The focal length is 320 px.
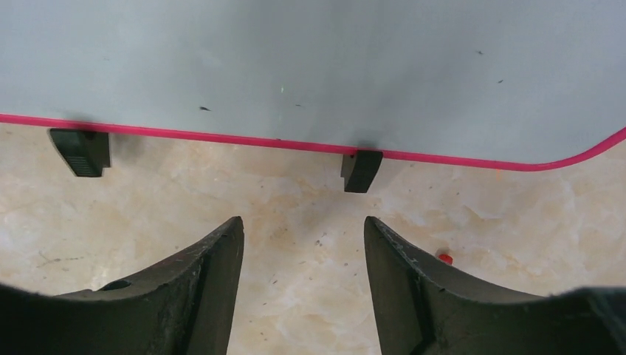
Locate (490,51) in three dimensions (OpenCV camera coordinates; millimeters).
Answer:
(65, -47, 116)

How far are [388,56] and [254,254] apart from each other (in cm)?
14.8

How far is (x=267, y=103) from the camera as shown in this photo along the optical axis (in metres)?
0.14

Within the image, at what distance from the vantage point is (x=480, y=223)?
0.21 metres

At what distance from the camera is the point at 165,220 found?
204 millimetres

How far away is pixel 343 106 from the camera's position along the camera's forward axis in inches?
5.62

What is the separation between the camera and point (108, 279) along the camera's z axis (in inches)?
8.45

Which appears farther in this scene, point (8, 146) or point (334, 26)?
point (8, 146)

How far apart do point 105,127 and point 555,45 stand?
0.20m

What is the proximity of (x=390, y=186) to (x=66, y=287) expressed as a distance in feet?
0.75

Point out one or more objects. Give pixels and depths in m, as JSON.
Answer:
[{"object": "tabletop", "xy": [295, 199], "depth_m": 0.201}]

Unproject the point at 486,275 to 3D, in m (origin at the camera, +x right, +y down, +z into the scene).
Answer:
(0.119, 0.066, 0.218)

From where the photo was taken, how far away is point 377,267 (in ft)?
0.39

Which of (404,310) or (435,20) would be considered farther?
(435,20)

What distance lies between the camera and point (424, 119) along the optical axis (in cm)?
14.9

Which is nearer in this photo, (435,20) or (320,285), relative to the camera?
(435,20)

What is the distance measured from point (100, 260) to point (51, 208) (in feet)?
0.15

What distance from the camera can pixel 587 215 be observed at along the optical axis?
0.21 m
